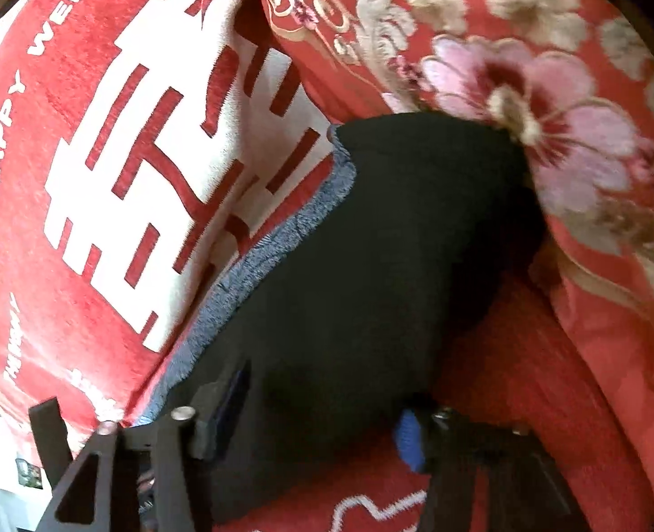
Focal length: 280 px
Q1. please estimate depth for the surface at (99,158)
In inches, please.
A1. About 7.2 in

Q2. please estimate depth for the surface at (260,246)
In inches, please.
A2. About 7.5 in

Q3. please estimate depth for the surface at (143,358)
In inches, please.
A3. About 11.0 in

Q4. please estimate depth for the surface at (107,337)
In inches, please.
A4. About 10.4 in

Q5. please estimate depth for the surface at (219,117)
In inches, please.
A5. About 7.4 in

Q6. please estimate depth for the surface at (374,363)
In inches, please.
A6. About 3.8 in

